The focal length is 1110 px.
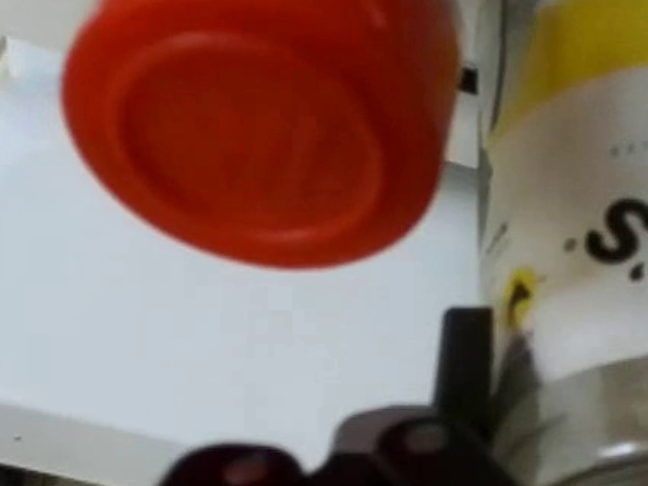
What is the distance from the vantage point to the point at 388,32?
0.120 m

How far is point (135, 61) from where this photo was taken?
12.4 centimetres

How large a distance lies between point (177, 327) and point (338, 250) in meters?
0.169

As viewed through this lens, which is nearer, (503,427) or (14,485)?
(503,427)

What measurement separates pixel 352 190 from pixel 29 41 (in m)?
0.170

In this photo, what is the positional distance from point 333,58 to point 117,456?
0.678ft

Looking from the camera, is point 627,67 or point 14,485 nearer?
point 627,67

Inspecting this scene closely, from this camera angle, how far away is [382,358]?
30.4cm

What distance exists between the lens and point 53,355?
299 mm

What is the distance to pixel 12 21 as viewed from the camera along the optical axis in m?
0.276

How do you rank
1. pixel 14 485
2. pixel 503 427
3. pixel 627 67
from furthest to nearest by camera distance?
pixel 14 485 > pixel 627 67 > pixel 503 427

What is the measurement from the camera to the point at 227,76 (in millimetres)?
122

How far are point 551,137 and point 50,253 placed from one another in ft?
0.550

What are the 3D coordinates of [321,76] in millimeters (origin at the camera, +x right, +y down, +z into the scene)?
(0, -18, 119)

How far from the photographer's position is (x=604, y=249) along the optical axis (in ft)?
0.541

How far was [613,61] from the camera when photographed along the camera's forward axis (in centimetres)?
18.7

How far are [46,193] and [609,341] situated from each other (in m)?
0.202

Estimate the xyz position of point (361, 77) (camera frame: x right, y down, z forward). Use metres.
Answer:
(0.004, -0.018, 0.119)

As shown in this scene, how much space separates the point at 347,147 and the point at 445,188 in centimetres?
20.5

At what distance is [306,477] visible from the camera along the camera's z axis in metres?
0.119

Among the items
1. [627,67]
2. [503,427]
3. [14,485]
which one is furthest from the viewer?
[14,485]

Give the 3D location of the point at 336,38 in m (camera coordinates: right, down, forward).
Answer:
(0.002, -0.021, 0.117)
